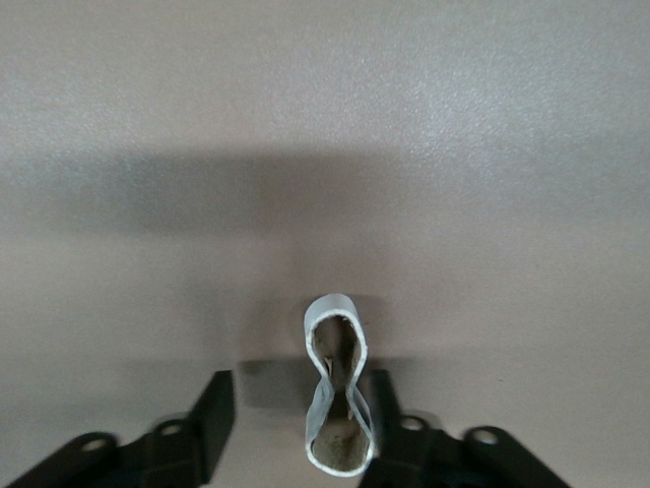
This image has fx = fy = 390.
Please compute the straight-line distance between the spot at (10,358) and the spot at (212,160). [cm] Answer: 12.3
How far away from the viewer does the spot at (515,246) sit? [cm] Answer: 14.3
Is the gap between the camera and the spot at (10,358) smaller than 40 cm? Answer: yep
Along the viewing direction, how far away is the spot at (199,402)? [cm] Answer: 13.0
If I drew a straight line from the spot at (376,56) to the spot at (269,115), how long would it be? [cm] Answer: 4.1
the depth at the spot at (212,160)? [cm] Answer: 14.0
